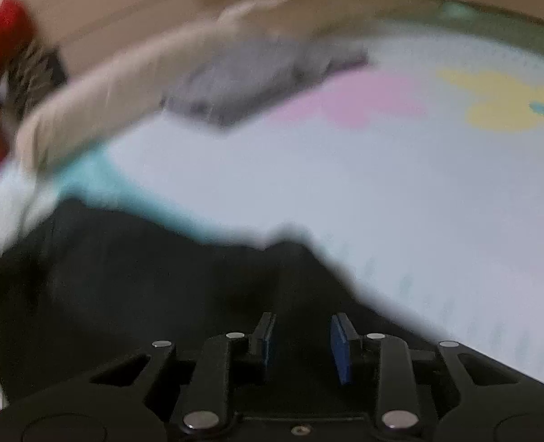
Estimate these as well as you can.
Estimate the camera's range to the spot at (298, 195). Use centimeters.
30.6 centimeters
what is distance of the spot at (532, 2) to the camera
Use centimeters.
59.6 centimeters
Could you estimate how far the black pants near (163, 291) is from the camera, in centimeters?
22.4 centimeters
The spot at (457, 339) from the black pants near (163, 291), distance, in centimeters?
19.8 centimeters
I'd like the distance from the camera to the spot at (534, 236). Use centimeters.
21.3 centimeters
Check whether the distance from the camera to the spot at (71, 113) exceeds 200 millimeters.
yep
